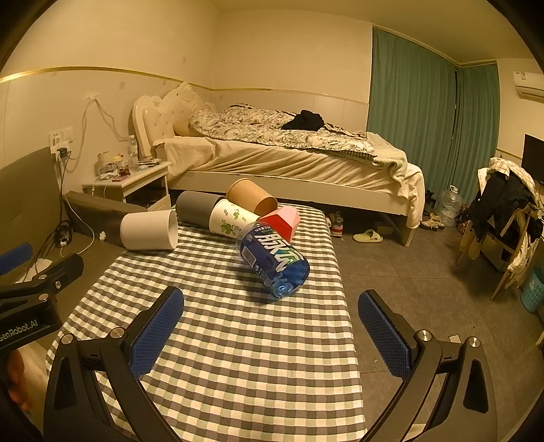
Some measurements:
please estimate depth for the point at x=201, y=353
19.4 cm

please estimate depth for the point at x=400, y=308
87.7 cm

please estimate depth for the point at x=278, y=114
175.7 cm

please estimate depth for the point at x=101, y=156
85.0 cm

please estimate depth for the point at x=275, y=290
26.3 cm

please estimate depth for the point at x=236, y=301
27.0 cm

What's the straight distance from the point at x=201, y=353 over to the point at x=400, y=308?
104.4 cm

How far back from the lens is the point at x=266, y=256?
26.7 cm

